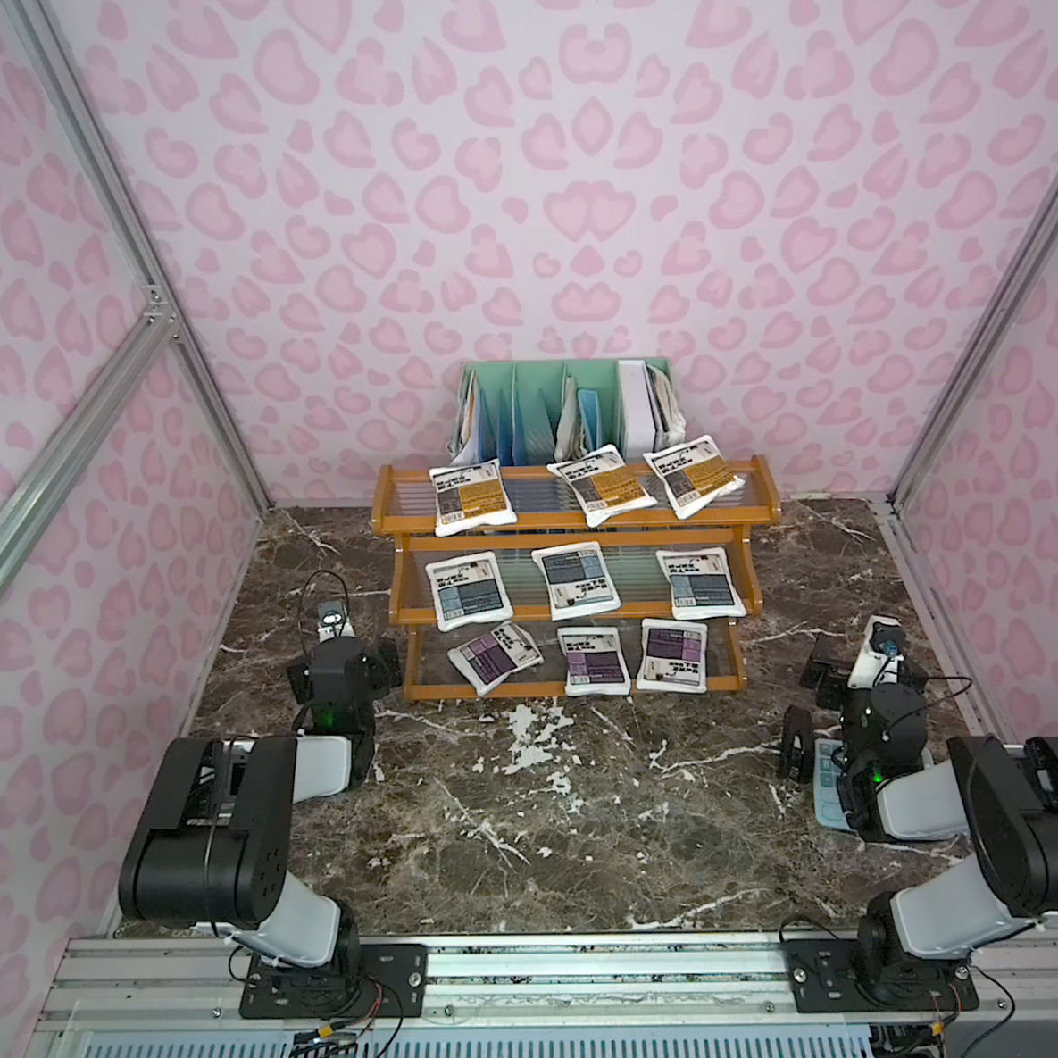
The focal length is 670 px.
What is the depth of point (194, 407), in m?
1.063
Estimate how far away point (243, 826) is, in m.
0.469
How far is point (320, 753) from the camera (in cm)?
62.7
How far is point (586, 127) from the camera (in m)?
0.827
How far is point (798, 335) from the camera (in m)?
1.032
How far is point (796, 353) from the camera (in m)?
1.054
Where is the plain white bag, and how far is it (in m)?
(487, 660), 0.984 m
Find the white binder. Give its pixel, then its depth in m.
(637, 426), 0.964 m
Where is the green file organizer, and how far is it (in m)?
(521, 412), 1.124 m
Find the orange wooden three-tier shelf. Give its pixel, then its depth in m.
(595, 578), 0.913 m
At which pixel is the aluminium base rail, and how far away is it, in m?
(160, 982), 0.764 m
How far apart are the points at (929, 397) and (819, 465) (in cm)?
20.4
